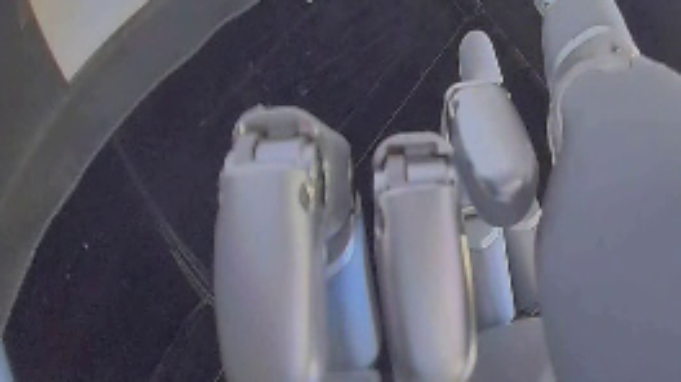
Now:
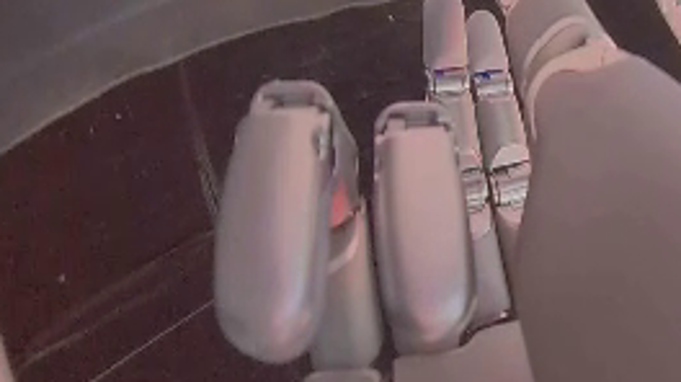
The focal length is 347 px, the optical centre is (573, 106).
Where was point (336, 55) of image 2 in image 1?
[264, 63]
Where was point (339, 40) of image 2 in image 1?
[263, 46]
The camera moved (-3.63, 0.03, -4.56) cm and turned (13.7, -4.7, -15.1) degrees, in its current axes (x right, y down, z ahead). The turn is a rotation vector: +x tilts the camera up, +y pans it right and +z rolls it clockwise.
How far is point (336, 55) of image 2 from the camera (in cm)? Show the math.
In image 1: (264, 63)
Lens distortion: too large to triangulate
Depth by eye ≈ 62.4 cm
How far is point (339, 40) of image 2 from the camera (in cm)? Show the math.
In image 1: (263, 46)
Lens distortion: too large to triangulate
Depth by eye ≈ 63.3 cm
